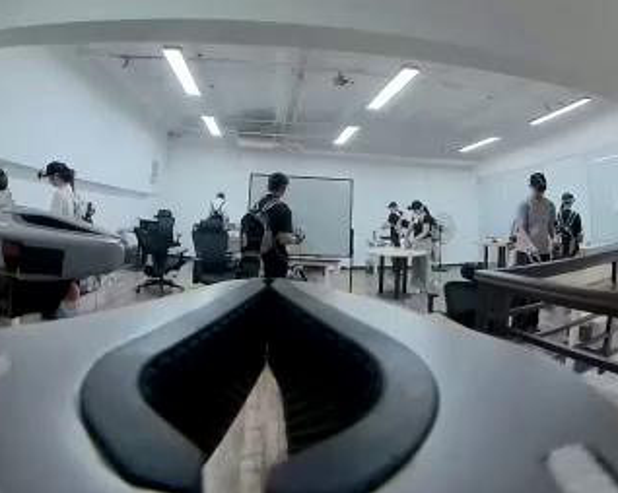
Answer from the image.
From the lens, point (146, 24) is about 1.0m away.
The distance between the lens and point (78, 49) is 2.7m.
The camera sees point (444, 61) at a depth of 1.4m.
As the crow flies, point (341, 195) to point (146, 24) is 2.8m.
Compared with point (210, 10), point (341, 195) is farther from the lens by 2.5m.
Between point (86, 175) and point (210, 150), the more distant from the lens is point (210, 150).
